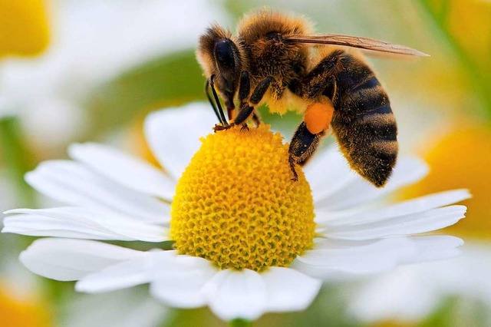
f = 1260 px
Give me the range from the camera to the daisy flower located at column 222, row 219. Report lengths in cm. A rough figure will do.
6 centimetres
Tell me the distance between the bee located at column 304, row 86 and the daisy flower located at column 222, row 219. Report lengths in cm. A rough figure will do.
1 centimetre
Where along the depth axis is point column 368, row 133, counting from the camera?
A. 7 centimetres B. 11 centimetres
A
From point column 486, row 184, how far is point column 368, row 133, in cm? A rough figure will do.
2 centimetres
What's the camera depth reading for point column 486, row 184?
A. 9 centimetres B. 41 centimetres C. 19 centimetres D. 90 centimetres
A
